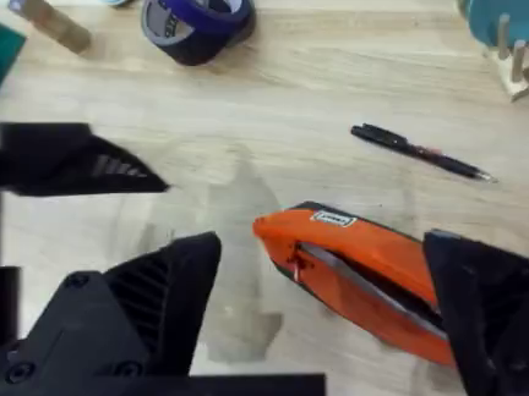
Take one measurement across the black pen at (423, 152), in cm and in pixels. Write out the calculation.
True size ≈ 14.3 cm
Opposite edges: (352, 126), (496, 180)
Size in the image = √((496 − 352)² + (180 − 126)²) = 154 px
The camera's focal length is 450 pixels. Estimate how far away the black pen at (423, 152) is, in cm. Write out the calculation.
Depth = focal length × true size / size in the image = 450 × 14.3 / 154 = 41.8 cm
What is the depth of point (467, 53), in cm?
42.6
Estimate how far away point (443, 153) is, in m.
0.416
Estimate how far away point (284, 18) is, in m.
0.507
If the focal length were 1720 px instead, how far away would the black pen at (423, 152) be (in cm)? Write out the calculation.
Depth = focal length × true size / size in the image = 1720 × 14.3 / 154 = 159.7 cm
